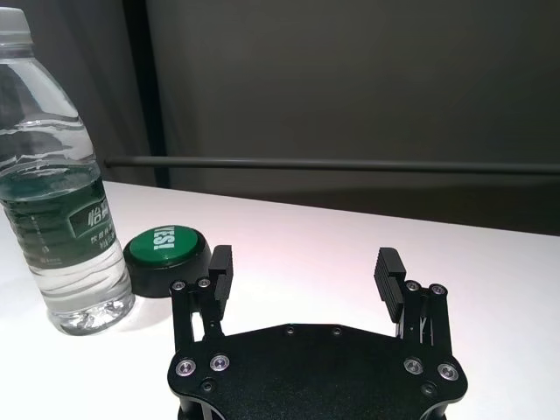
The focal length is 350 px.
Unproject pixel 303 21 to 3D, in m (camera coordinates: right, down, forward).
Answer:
(0.035, -0.323, 0.575)

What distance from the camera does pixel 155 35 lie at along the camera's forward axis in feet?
2.19

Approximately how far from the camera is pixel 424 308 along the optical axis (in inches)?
5.37

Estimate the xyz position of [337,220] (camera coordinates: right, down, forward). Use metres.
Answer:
(0.065, 0.008, 0.406)

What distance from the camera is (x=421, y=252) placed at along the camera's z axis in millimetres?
347

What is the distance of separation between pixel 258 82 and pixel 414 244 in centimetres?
44.4

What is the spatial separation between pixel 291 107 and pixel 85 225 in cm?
50.7

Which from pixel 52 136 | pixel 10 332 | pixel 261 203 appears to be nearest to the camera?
pixel 52 136

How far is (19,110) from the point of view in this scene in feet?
0.61

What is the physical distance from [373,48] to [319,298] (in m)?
0.46

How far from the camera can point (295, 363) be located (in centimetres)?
10.2

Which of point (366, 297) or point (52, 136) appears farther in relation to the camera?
point (366, 297)

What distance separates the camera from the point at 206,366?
101 millimetres

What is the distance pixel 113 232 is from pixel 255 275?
13.2 centimetres

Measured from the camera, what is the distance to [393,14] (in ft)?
1.77

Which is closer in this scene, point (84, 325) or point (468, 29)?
point (84, 325)

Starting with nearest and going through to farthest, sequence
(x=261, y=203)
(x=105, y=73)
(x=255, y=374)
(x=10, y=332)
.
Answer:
(x=255, y=374)
(x=10, y=332)
(x=261, y=203)
(x=105, y=73)

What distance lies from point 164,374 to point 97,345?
0.06m

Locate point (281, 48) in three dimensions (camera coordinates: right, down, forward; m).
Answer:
(-0.001, -0.293, 0.608)

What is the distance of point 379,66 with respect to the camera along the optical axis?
58.1 cm

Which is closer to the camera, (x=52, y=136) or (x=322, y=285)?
(x=52, y=136)

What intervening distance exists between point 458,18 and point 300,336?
0.59 metres

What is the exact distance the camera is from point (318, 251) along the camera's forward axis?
0.35 m
